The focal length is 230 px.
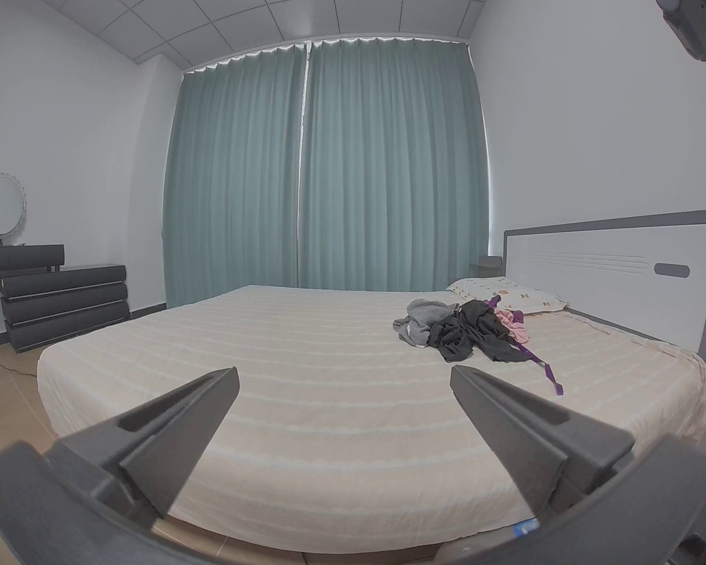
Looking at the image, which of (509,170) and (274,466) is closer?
(274,466)

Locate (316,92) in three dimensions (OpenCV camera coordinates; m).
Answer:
(-0.337, -1.785, 1.760)

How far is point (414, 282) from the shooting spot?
6.551 ft

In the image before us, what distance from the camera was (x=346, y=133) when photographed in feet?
5.959

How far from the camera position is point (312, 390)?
49.0 centimetres

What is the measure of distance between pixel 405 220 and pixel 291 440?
72.42 inches

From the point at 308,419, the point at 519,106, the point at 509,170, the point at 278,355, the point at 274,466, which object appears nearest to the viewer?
the point at 274,466

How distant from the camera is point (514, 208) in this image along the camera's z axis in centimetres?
144.0

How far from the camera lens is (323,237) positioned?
1983 millimetres

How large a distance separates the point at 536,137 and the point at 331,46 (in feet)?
6.971

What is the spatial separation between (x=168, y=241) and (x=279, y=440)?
2.654 meters

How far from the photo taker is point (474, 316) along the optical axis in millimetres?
747

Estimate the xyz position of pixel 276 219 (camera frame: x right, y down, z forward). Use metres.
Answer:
(-0.685, -0.564, 1.980)

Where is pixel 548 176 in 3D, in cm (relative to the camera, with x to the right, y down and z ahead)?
(114.7, -58.5, 102.8)

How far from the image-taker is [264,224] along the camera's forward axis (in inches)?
78.60

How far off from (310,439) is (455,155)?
2.223m

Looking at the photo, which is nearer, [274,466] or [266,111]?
[274,466]

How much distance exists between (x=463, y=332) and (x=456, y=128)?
1.933m

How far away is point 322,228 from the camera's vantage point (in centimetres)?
197.1

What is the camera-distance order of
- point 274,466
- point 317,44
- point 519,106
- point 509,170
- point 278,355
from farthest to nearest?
1. point 317,44
2. point 509,170
3. point 519,106
4. point 278,355
5. point 274,466

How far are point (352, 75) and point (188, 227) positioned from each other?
2.250m

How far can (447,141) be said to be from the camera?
1772 mm

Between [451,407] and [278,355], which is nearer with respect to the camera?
[451,407]
